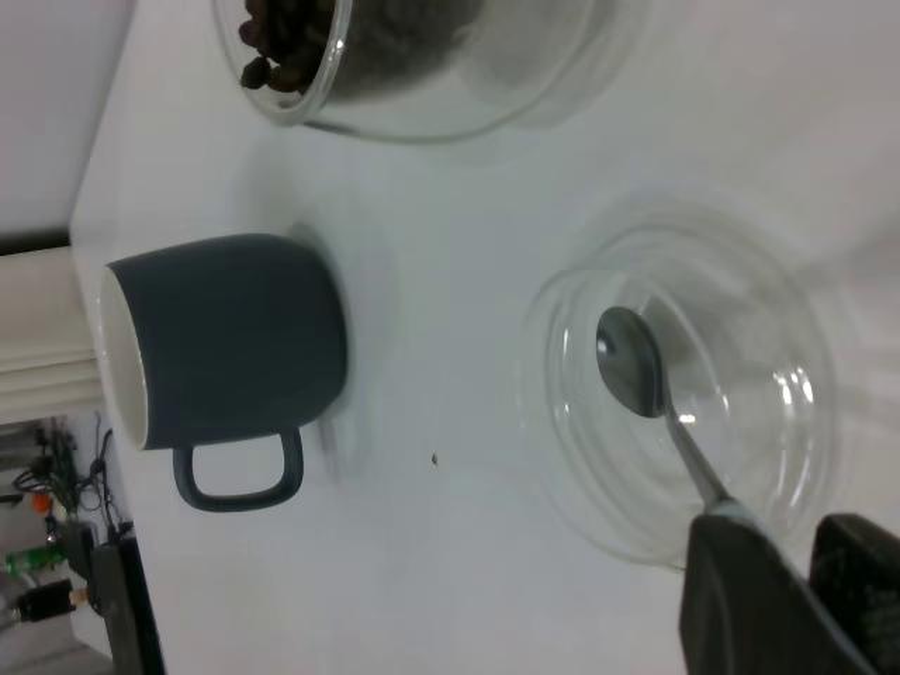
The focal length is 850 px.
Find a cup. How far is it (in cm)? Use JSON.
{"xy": [222, 329], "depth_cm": 34.7}
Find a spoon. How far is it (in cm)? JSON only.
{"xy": [629, 357], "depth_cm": 21.1}
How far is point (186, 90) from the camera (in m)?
0.51
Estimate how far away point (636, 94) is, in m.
0.22
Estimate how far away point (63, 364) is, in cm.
92.1
